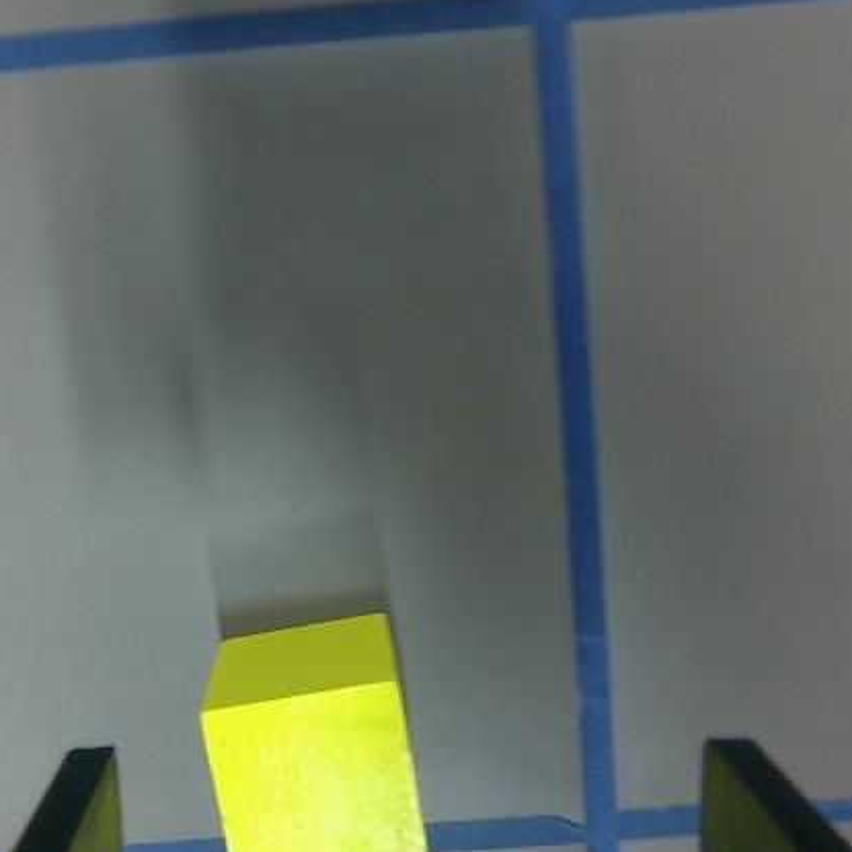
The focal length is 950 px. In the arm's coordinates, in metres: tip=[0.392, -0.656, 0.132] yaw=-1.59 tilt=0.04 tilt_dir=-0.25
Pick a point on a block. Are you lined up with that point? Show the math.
Block: at (304, 717)
Going straight down, the gripper lands at: (372, 587)
Error right in the picture ≈ -0.019 m
Error up in the picture ≈ -0.020 m
Picture right, in the arm's axes = (cos(yaw), sin(yaw)) = (cos(-1.59), sin(-1.59)) = (-0.019, -1.000)
Picture up, in the arm's axes = (-sin(yaw), cos(yaw)) = (1.000, -0.019)
Move = error right × picture right + error up × picture up = -0.019 × (-0.019, -1.000) + (-0.020) × (1.000, -0.019) = (-0.020, 0.019) m
Goal = tip + move = (0.392, -0.656) + (-0.020, 0.019) = (0.372, -0.637) m
Length of the move = √((-0.020)² + 0.019²) = 0.028 m
Lined up (within 0.02 m)? 0.028 ≥ 0.02, so no
